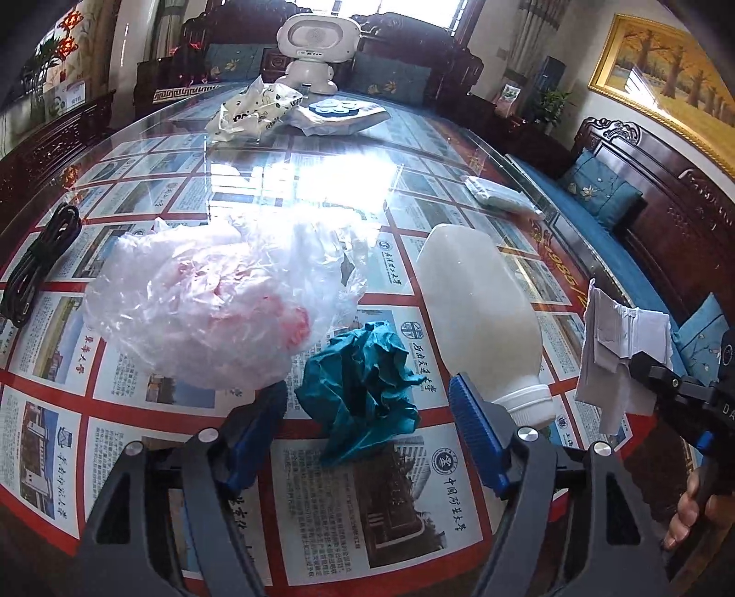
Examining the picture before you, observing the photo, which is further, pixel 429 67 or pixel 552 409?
pixel 429 67

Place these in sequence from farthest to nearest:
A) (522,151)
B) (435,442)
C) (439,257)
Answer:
(522,151) → (439,257) → (435,442)

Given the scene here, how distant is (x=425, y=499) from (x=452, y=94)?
2142mm

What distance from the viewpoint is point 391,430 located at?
0.110 metres

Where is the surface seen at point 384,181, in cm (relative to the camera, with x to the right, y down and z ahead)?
(1.9, -15.1, 31.6)

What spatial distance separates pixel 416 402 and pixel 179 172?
31.8cm

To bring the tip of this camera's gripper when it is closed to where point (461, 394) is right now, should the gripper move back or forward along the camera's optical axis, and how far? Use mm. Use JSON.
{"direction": "back", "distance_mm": 28}

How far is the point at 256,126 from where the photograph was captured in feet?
0.931

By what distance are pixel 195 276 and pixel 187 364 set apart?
2.8cm

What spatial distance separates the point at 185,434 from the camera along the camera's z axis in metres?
0.100

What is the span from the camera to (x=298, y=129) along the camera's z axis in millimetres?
386

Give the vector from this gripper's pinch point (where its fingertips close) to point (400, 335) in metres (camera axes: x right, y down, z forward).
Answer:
(0.019, -0.017, 0.042)

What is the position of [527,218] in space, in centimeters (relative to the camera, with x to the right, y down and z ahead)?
(25.2, -14.1, 38.3)

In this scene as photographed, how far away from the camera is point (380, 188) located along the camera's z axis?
0.299 m

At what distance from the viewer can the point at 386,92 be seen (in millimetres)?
1444

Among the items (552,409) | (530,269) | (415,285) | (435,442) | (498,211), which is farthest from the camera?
(498,211)

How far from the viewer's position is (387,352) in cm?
11.6

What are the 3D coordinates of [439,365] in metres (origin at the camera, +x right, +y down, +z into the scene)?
(0.043, 0.035, 0.165)

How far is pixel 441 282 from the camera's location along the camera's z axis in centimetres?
16.3

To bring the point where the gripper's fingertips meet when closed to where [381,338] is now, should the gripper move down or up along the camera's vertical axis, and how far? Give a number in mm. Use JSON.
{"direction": "up", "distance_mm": 22}

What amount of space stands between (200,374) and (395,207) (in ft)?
0.816

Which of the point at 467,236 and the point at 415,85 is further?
the point at 415,85

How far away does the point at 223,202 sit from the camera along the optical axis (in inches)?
8.41

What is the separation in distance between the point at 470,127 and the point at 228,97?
132.1 centimetres

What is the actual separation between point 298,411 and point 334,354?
0.039 metres

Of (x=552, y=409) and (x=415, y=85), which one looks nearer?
(x=552, y=409)

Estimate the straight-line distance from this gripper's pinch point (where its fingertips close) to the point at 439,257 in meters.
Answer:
0.085
